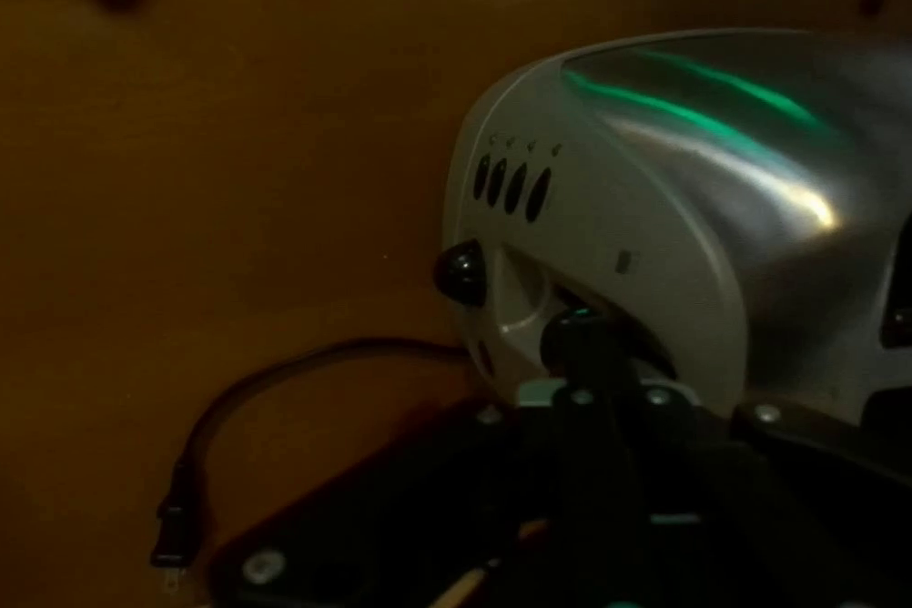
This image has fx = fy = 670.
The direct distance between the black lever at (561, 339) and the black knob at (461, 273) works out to 9.2 cm.
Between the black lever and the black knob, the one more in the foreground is the black lever.
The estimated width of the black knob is 2.0 cm.
